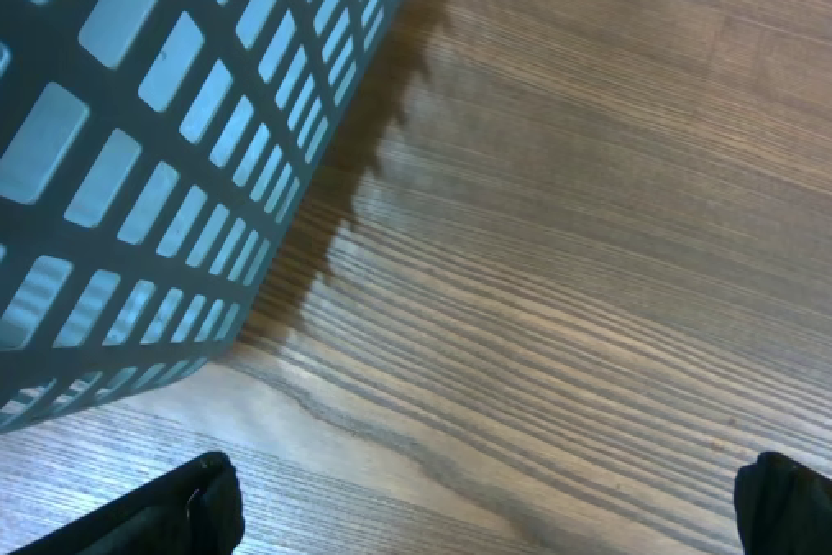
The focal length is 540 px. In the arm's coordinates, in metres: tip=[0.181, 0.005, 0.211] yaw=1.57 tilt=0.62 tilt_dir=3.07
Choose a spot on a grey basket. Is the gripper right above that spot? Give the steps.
Grey basket: at (158, 100)
Where the gripper would land: (476, 408)
Offset right in the image ≈ -0.093 m
Offset up in the image ≈ 0.094 m
Image right, in the arm's axes = (cos(yaw), sin(yaw)) = (cos(1.57), sin(1.57)) = (0.001, 1.000)
Image up, in the arm's axes = (-sin(yaw), cos(yaw)) = (-1.000, 0.001)
Move = offset right · image right + offset up · image up = -0.093 · (0.001, 1.000) + 0.094 · (-1.000, 0.001) = (-0.094, -0.093) m
Goal = tip + move = (0.181, 0.005) + (-0.094, -0.093) = (0.087, -0.088) m
Distance to move = √((-0.094)² + (-0.093)²) = 0.132 m
Lined up (within 0.02 m)? 0.132 ≥ 0.02, so no
